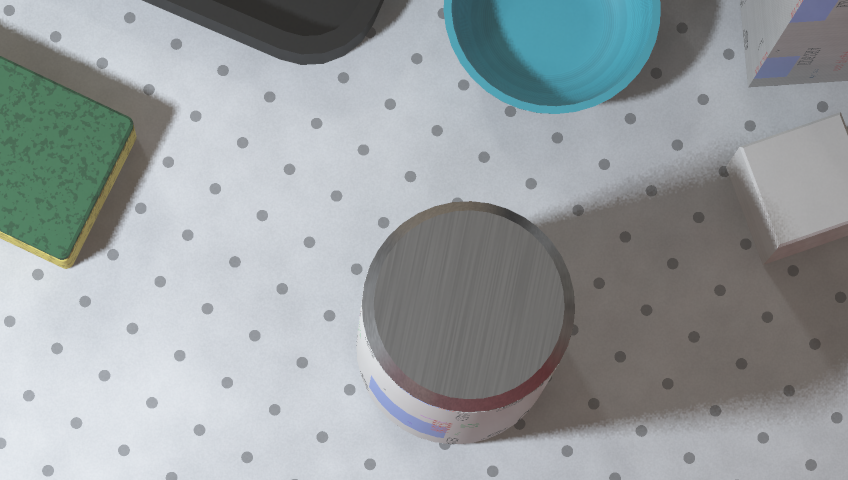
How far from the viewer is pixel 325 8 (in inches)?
48.51

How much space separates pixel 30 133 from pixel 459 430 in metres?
0.196

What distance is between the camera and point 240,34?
1218mm

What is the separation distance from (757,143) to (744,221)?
46 millimetres

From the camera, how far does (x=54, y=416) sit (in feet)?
3.951

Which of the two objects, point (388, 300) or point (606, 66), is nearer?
point (388, 300)

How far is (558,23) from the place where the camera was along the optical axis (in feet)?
4.047

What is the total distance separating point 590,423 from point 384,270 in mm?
142

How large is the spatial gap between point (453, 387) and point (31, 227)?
0.613 feet

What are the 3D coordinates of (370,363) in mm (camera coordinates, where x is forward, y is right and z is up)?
(1136, -19, -44)

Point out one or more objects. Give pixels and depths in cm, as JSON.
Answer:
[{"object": "can", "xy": [463, 321], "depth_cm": 110.5}]

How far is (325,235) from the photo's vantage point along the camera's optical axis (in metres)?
1.220

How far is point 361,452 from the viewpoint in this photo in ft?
3.958

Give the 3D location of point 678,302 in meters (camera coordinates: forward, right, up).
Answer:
(1.221, 0.097, -0.024)

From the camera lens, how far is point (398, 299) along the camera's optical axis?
1.105m

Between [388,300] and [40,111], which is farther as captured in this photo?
[40,111]

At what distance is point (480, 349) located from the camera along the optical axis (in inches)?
43.45
